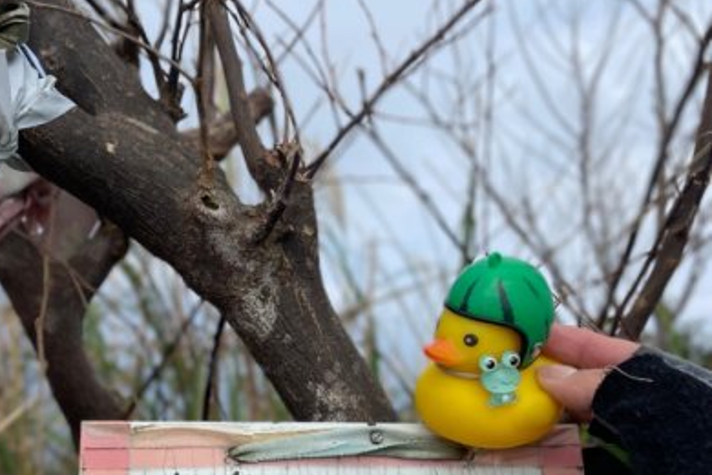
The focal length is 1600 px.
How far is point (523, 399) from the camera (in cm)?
72.7
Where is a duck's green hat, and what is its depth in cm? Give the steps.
Location: (506, 298)
Opposite edges: (464, 271), (550, 327)
Span in pixels = sqrt((550 - 464)^2 + (327 - 271)^2) = 103 px
Real span ≈ 4.6 cm
Depth = focal length * real span / span in pixels = 1600 * 4.6 / 103 = 71.5 cm
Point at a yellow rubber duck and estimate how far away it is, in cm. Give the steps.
Location: (490, 358)
Opposite edges: (477, 446), (506, 256)
Span in pixels = sqrt((506 - 477)^2 + (446 - 256)^2) = 192 px
Real span ≈ 8.7 cm
Depth = focal length * real span / span in pixels = 1600 * 8.7 / 192 = 72.5 cm
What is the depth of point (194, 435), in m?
0.736
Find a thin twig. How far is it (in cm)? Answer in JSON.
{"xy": [468, 6], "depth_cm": 85.5}
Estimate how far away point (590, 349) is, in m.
0.739
